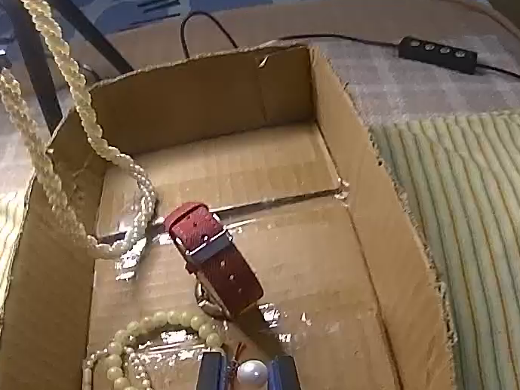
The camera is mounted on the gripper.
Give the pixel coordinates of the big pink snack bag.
not visible
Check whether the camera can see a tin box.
no
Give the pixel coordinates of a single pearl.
(x=253, y=373)
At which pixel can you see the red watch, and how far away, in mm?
(x=213, y=256), 196 millimeters
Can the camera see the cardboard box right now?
yes
